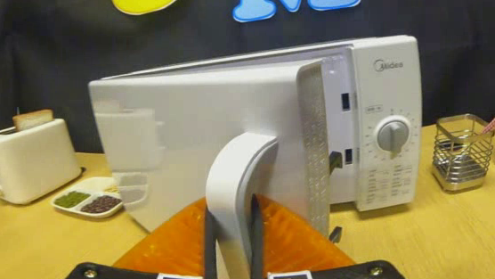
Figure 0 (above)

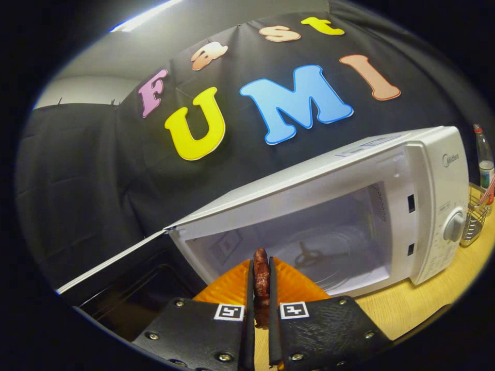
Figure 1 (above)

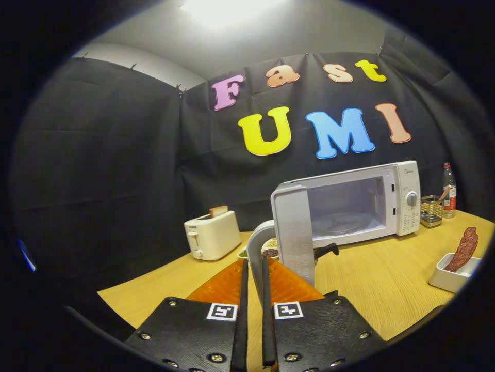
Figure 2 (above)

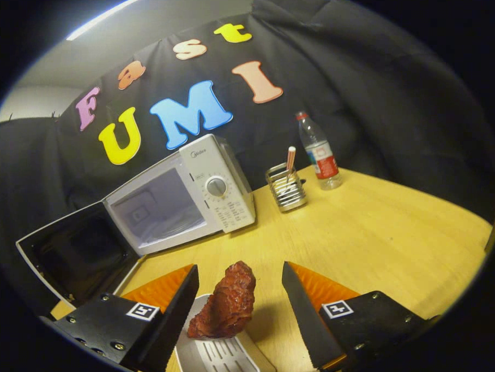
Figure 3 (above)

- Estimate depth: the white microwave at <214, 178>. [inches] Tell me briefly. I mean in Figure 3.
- About 13.9 inches.
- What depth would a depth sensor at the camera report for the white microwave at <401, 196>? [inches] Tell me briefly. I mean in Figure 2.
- Around 11.8 inches.
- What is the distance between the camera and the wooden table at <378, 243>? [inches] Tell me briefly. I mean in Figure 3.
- Looks like 7.2 inches.
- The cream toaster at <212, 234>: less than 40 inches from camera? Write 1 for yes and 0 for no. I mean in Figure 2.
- 1
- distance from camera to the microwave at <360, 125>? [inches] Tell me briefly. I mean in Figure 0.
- I'd estimate 11.4 inches.
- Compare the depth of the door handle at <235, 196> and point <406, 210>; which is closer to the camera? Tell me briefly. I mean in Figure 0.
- The door handle at <235, 196> is closer to the camera.
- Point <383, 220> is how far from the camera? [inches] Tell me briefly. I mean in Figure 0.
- It's about 12.7 inches away.
